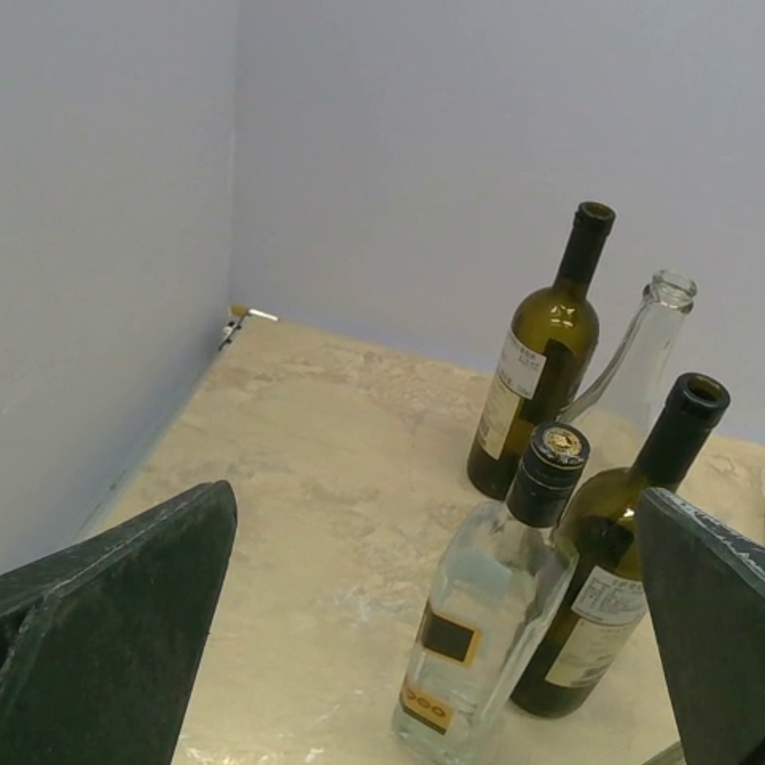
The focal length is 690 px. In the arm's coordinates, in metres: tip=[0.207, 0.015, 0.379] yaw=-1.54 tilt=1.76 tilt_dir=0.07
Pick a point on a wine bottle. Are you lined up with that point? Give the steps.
Wine bottle: at (601, 609)
Where the gripper would land if it went straight down: below the image
Offset right in the image ≈ 0.139 m
Offset up in the image ≈ 0.148 m
Image right, in the arm's axes = (cos(yaw), sin(yaw)) = (cos(-1.54), sin(-1.54)) = (0.031, -1.000)
Image up, in the arm's axes = (-sin(yaw), cos(yaw)) = (1.000, 0.031)
Move = offset right × image right + offset up × image up = 0.139 × (0.031, -1.000) + 0.148 × (1.000, 0.031) = (0.152, -0.134) m
New position = tip + move = (0.207, 0.015) + (0.152, -0.134) = (0.359, -0.119) m
Length of the move = √(0.152² + (-0.134)²) = 0.203 m
Lined up (within 0.02 m)? 0.203 ≥ 0.02, so no
